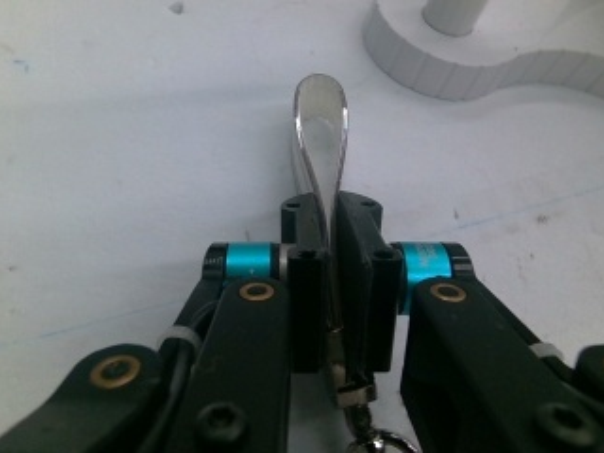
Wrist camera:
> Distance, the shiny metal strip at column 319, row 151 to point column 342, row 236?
4.7 cm
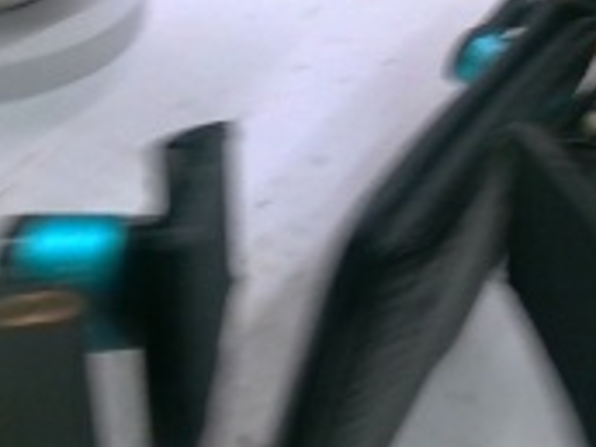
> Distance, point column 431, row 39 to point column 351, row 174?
11.2 cm
